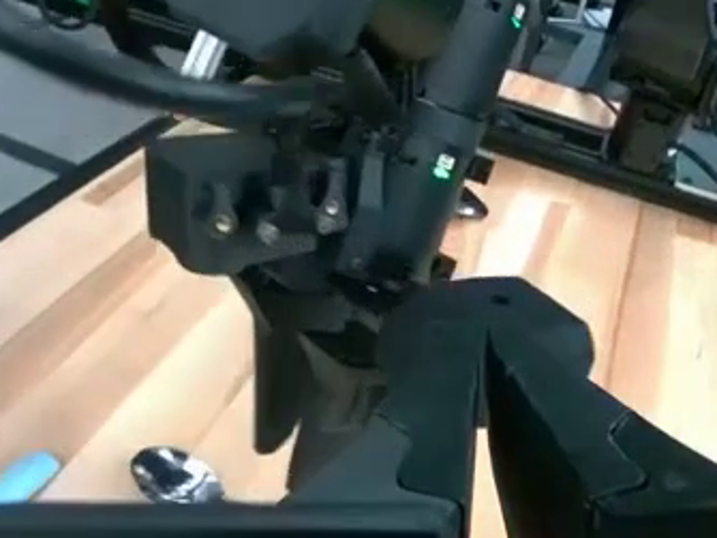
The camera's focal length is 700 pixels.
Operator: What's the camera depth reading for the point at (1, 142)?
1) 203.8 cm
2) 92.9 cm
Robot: 1
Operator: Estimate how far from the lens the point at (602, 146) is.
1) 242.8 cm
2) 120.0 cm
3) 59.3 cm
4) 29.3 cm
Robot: 3
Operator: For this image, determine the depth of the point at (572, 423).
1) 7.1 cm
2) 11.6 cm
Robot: 1
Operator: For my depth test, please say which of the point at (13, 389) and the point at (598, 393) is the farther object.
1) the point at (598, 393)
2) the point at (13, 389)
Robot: 2
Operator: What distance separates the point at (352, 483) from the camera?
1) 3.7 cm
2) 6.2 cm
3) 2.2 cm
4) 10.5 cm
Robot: 2
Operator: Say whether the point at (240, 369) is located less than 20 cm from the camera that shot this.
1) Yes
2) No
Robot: 2
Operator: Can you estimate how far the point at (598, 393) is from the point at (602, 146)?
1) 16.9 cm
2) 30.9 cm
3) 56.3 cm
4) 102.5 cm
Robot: 3
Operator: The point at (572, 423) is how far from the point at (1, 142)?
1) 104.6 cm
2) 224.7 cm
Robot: 2
